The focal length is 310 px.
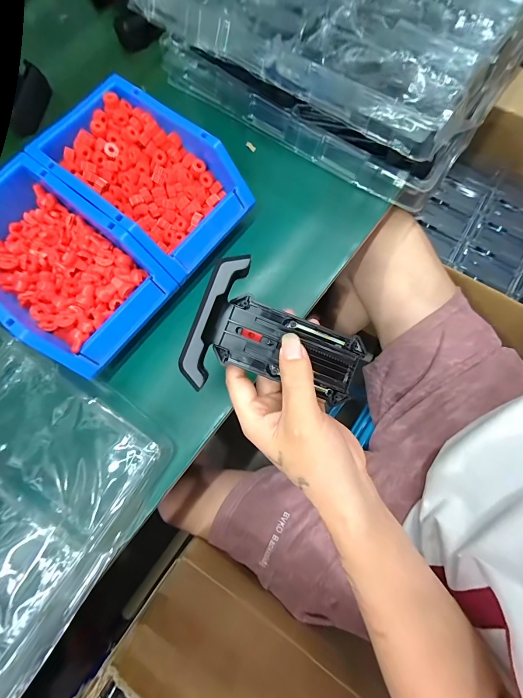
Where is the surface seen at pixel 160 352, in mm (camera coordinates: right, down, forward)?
(-108, 3, 328)

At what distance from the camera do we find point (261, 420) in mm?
217

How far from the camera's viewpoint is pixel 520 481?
0.933 ft

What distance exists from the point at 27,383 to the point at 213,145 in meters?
0.294

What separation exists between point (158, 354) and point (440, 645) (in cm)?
32.4

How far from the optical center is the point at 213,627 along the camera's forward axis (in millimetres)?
334

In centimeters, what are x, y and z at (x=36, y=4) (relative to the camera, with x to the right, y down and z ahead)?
(-35.2, -54.0, 48.1)

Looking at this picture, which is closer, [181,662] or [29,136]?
[181,662]

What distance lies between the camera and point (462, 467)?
0.324 metres

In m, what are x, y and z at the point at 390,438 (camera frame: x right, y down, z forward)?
(0.195, 0.136, 0.465)

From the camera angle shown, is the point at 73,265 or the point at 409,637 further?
the point at 73,265

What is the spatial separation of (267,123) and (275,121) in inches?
0.41

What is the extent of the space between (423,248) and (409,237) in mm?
28

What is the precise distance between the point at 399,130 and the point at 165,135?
22.5 centimetres

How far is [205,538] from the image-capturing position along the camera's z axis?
0.498 m

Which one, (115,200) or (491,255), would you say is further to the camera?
(491,255)

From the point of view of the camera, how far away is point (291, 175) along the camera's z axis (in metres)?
0.369

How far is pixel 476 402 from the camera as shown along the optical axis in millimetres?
392

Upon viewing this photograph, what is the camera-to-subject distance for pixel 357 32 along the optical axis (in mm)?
326

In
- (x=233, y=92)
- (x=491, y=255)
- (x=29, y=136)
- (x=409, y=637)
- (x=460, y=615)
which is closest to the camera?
(x=409, y=637)

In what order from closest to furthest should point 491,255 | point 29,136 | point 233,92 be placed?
point 233,92, point 29,136, point 491,255

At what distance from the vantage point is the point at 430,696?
0.680ft

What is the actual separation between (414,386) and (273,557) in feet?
1.039
